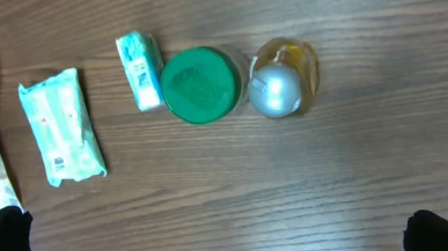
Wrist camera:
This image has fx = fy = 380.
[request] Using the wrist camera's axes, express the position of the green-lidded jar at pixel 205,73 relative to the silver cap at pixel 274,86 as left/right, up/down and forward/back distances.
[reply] Left 45 mm / up 12 mm / forward 97 mm
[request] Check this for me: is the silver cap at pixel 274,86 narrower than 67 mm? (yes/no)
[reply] Yes
